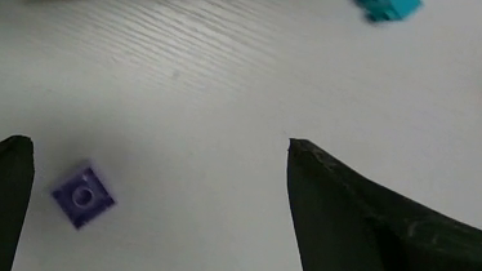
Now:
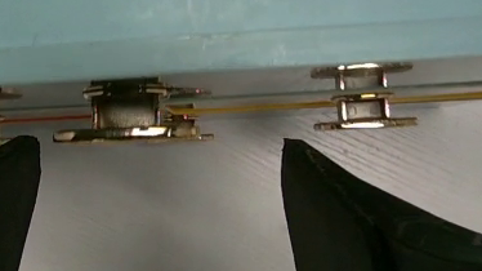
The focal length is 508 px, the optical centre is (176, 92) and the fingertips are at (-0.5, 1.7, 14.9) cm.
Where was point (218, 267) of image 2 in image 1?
[118, 118]
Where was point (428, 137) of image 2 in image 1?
out of view
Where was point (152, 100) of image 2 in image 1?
out of view
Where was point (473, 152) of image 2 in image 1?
out of view
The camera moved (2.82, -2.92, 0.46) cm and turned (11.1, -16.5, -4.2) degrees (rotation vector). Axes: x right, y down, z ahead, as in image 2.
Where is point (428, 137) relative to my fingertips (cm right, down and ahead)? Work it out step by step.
Match in image 1: out of view, so can't triangulate
Depth ≈ 31.9 cm
Right of the camera ≈ 16.0 cm
Down from the camera ≈ 2.8 cm
From the fingertips = (right, down, depth) − fingertips = (16.0, 2.8, 31.9) − (-0.5, 1.7, 14.9) = (16.5, 1.1, 17.0) cm
Between the fingers? no
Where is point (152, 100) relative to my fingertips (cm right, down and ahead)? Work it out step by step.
Match in image 1: out of view, so can't triangulate
Depth ≈ 13.5 cm
Right of the camera = (x − centre x) × depth / focal length = (152 − 176) × 13.5 / 508 = -0.6 cm
Down from the camera = (y − centre y) × depth / focal length = (100 − 92) × 13.5 / 508 = 0.2 cm
From the fingertips = (right, down, depth) − fingertips = (-0.6, 0.2, 13.5) − (-0.5, 1.7, 14.9) = (-0.1, -1.5, -1.4) cm
Between the fingers? no
